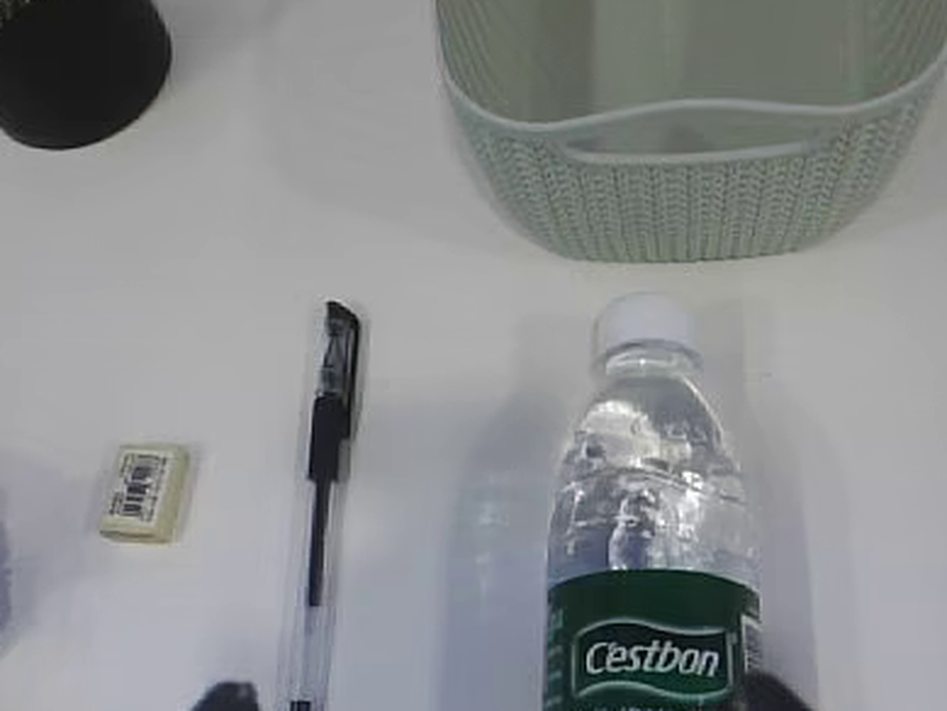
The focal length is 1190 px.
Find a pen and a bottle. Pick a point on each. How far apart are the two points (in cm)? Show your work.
Pen: at (339, 351), depth ≈ 41.6 cm
Bottle: at (653, 563), depth ≈ 31.8 cm
Offset across the image ≈ 11.7 cm
Depth offset = 41.6 - 31.8 = 9.8 cm
Straight-line distance = √(offset across the image² + depth offset²) = √(11.7² + 9.8²) = 15.3 cm
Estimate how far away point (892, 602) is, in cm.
36.1
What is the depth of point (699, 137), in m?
0.332
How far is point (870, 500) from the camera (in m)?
0.374
